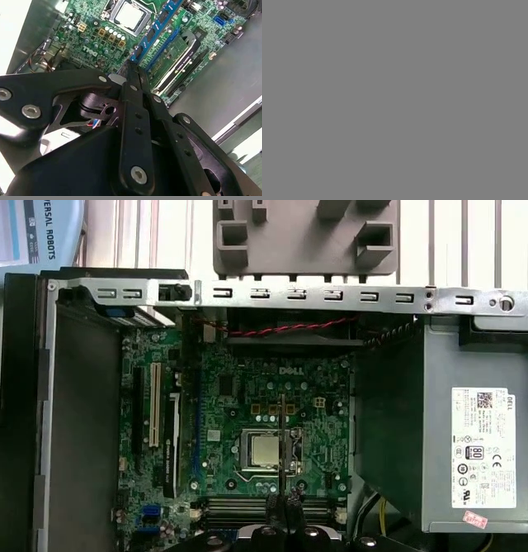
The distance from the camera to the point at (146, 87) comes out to one hundred forty-three millimetres.
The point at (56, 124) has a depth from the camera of ninety-six millimetres.
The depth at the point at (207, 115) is three hundred two millimetres.
